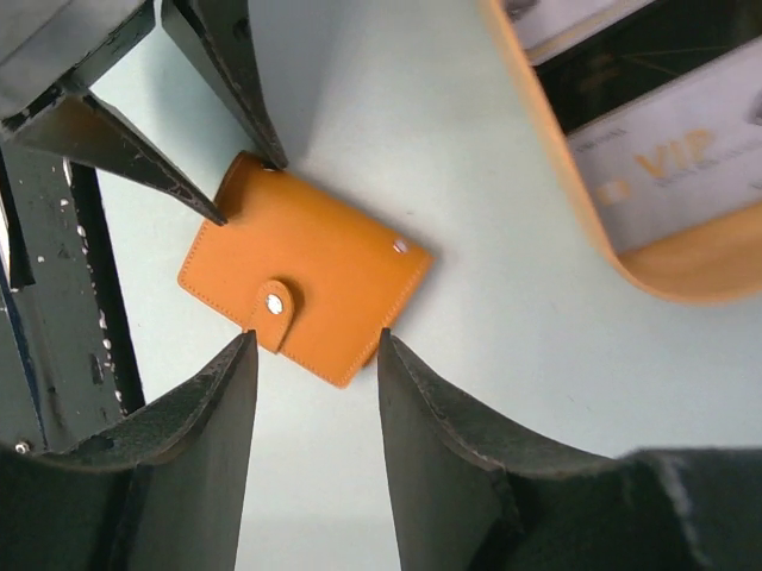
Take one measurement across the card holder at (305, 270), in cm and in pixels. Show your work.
Real span ≈ 10.2 cm
Opposite edges: (205, 222), (392, 322)
Span in pixels = sqrt((392 - 205)^2 + (322 - 222)^2) = 212 px
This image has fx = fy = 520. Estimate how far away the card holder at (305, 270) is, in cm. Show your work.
Distance = focal length * real span / span in pixels = 520 * 10.2 / 212 = 25.0 cm
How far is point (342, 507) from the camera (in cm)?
29.7
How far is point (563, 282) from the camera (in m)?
0.24
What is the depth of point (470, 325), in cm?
25.2
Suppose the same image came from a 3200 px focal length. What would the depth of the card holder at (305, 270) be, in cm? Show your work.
Distance = focal length * real span / span in pixels = 3200 * 10.2 / 212 = 154.0 cm
